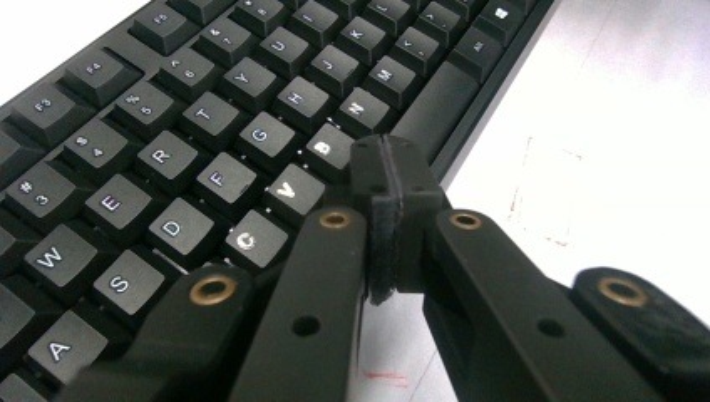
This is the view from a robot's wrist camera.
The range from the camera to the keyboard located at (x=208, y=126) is 11.4 cm.
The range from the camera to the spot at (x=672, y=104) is 16.8 cm.
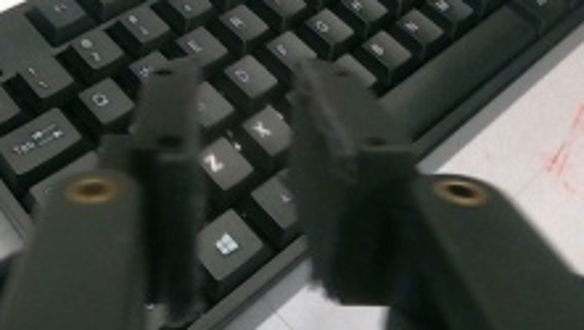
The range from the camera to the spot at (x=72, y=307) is 5.8 cm.
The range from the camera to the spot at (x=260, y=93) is 18.1 cm.
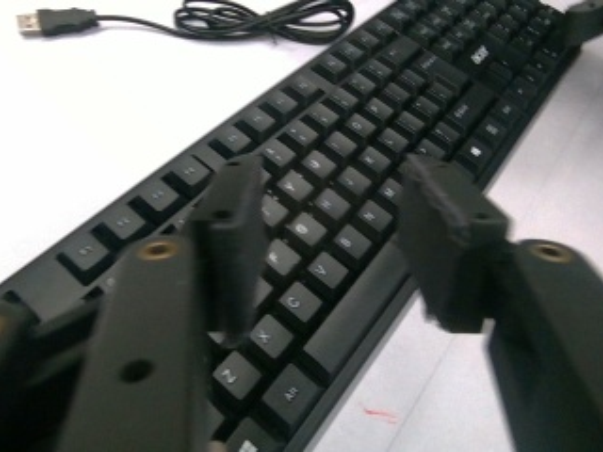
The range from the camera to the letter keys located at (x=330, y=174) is 20.3 cm.
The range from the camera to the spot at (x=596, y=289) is 6.7 cm.
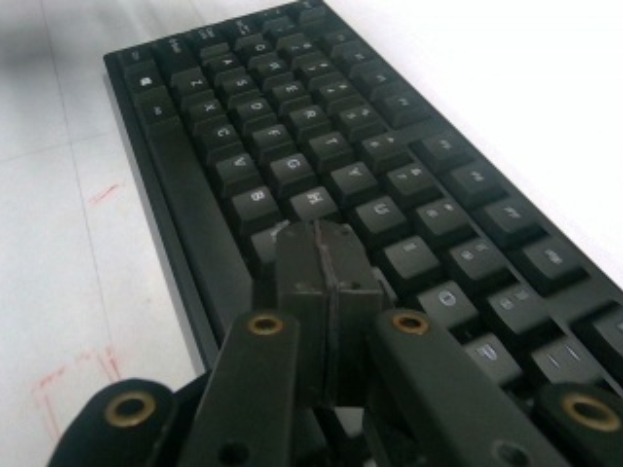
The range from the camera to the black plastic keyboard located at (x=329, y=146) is 16.8 cm.
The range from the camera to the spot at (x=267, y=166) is 16.4 cm.
